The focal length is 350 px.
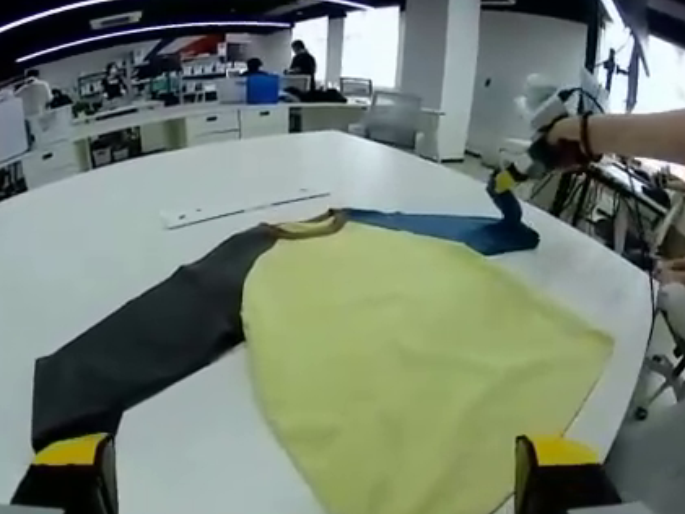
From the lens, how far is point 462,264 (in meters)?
0.430

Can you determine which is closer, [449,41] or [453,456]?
[453,456]

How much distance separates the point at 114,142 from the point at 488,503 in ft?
15.787

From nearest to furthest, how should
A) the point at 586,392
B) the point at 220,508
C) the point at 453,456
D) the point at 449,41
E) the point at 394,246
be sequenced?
the point at 220,508 < the point at 453,456 < the point at 586,392 < the point at 394,246 < the point at 449,41

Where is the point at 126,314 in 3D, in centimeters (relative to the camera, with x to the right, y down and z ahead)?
(-21.8, 5.4, 29.5)

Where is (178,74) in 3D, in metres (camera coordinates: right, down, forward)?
(-2.489, -3.001, 4.453)

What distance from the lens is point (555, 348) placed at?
0.305 m

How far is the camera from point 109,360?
0.241 m

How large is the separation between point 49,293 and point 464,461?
47.8cm

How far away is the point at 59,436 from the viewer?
0.538 feet

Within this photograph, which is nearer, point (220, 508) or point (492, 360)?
point (220, 508)

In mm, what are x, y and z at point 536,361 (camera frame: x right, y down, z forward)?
(193, 96, 288)

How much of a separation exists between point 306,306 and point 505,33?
17.987 feet

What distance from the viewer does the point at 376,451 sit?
0.204m

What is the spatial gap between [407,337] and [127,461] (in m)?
0.254

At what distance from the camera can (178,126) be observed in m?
2.166

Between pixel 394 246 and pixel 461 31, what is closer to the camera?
pixel 394 246

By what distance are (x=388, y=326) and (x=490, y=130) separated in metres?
5.231

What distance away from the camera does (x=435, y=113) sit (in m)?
3.332

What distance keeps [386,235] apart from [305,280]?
0.163m

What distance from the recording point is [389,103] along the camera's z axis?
111.11 inches

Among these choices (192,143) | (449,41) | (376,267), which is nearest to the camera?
(376,267)

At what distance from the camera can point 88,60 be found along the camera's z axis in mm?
4313
